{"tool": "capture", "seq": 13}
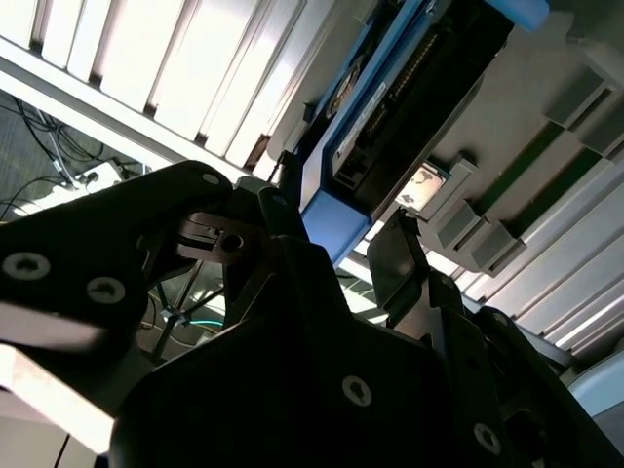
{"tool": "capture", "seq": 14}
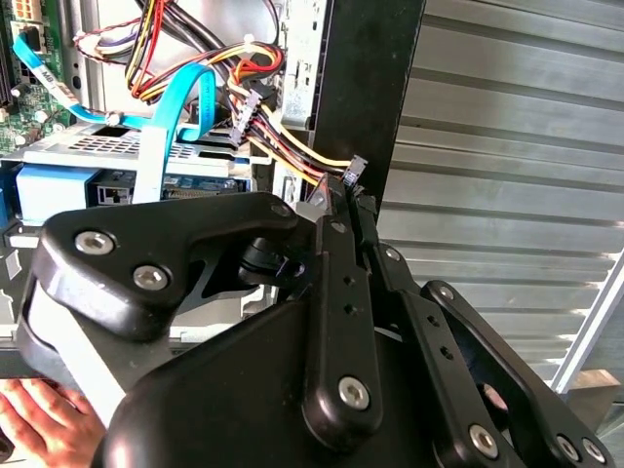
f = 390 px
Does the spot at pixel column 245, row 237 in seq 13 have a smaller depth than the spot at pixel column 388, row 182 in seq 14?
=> Yes.
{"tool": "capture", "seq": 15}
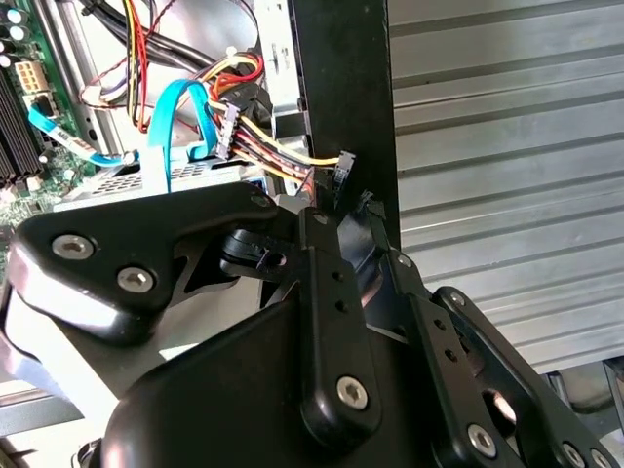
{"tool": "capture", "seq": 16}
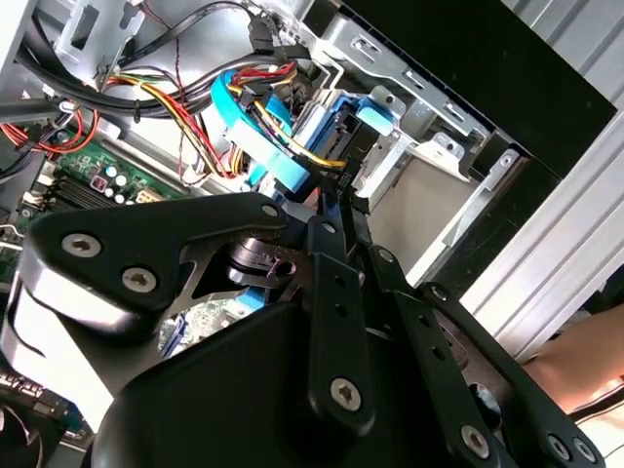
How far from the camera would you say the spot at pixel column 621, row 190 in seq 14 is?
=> 418 mm.
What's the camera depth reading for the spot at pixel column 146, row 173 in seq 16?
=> 318 mm.
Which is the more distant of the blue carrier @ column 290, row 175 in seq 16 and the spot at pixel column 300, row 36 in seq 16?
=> The spot at pixel column 300, row 36 in seq 16.
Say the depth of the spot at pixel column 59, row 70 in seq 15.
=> 280 mm.
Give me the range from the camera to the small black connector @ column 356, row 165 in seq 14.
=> 155 mm.
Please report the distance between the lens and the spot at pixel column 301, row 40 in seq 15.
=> 146 mm.
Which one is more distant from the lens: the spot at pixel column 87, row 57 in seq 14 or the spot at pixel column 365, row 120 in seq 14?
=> The spot at pixel column 87, row 57 in seq 14.
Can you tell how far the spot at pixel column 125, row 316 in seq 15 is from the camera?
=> 65 mm.
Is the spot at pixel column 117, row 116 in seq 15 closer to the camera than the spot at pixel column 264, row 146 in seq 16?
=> No.
